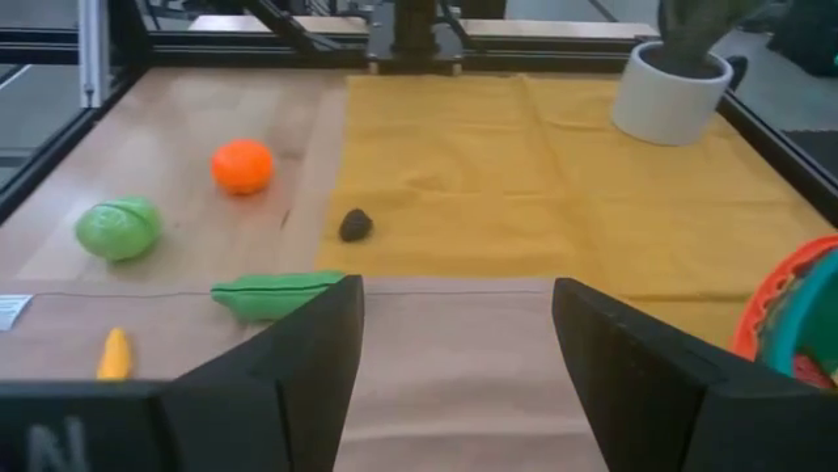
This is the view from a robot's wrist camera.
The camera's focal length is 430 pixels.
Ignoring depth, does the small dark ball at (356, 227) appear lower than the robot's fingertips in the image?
No

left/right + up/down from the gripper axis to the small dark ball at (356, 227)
5.8 centimeters left, 5.8 centimeters down

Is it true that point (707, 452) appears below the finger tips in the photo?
Yes

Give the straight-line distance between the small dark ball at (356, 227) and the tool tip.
About 23.7 centimeters

